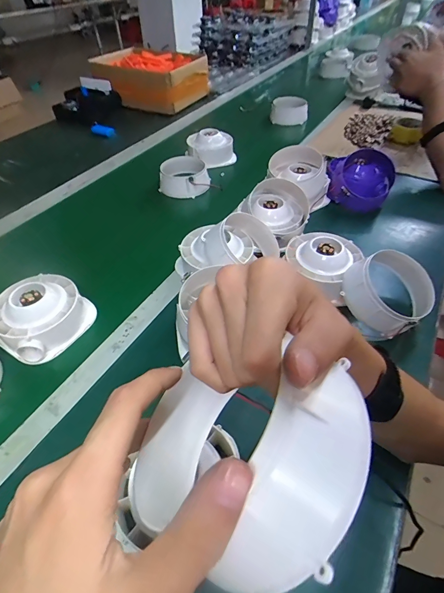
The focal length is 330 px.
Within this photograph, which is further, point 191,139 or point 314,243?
point 191,139

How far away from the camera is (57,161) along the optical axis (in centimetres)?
96.9

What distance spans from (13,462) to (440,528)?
1.106 metres

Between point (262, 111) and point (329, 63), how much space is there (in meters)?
0.571

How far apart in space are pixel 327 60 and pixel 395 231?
3.849 feet

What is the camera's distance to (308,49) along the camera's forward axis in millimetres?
1746

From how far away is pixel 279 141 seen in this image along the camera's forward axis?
115.9 cm

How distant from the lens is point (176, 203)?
87.8 cm

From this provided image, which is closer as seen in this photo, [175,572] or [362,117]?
[175,572]

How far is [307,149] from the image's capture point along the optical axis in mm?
699

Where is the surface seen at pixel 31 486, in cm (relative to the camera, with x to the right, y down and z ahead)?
(-8.0, 7.9, 13.7)

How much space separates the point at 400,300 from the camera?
55.2 cm

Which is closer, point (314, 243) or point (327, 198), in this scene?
point (314, 243)

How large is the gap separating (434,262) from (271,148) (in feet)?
2.556

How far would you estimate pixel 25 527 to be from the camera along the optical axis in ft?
0.414

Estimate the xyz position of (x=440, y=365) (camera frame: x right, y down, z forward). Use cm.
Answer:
(80.5, 25.4, 120.6)

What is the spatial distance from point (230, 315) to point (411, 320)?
378 millimetres

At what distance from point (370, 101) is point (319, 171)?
681 millimetres

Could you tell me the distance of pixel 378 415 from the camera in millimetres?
296

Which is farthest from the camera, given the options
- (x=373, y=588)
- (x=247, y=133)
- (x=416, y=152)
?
(x=247, y=133)

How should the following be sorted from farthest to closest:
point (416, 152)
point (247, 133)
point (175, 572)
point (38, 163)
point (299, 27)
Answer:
point (299, 27)
point (247, 133)
point (38, 163)
point (416, 152)
point (175, 572)

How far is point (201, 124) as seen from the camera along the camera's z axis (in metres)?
1.164

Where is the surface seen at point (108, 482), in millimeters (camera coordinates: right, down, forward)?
(-46, 76, 133)
